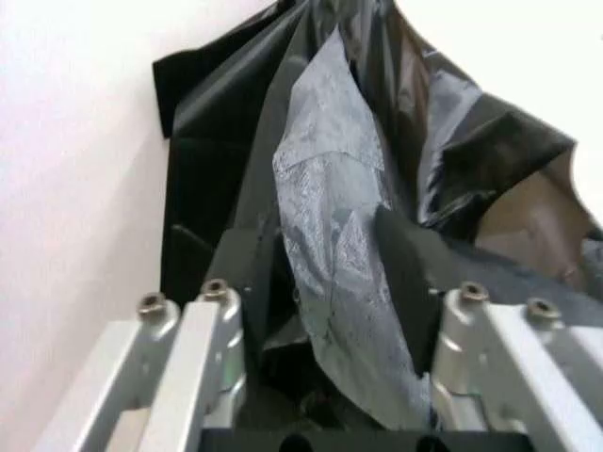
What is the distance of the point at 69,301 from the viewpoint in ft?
0.983

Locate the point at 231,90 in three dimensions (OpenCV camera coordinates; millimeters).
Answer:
(-58, -87, 258)

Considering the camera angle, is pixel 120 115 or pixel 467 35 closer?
pixel 120 115

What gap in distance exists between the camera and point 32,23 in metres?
0.214

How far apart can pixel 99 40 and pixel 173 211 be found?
11.3cm

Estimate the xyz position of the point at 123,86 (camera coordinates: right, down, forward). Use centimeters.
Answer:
(-14.7, -8.9, 25.2)

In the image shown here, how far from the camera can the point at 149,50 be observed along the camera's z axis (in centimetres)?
25.0

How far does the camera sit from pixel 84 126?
250 millimetres

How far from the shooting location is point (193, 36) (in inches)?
10.25

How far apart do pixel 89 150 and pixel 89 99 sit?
1.28 inches

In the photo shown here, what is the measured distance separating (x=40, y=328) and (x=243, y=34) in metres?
0.290

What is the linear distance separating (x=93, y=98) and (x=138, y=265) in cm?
12.9

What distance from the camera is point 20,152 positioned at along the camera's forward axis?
0.782 feet

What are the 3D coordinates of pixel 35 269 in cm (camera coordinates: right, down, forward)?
(-24.2, 2.9, 27.5)

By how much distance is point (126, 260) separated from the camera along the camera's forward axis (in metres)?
0.309

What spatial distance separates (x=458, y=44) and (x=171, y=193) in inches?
14.64

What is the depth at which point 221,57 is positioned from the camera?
264 millimetres

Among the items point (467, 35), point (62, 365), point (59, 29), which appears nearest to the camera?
point (59, 29)

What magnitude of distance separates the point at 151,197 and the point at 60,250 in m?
0.087

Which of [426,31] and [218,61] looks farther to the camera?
[426,31]

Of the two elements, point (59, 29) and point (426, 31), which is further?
point (426, 31)

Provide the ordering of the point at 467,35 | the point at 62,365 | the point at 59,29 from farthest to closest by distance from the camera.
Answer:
the point at 467,35 > the point at 62,365 > the point at 59,29

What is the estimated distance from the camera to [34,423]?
0.333 meters
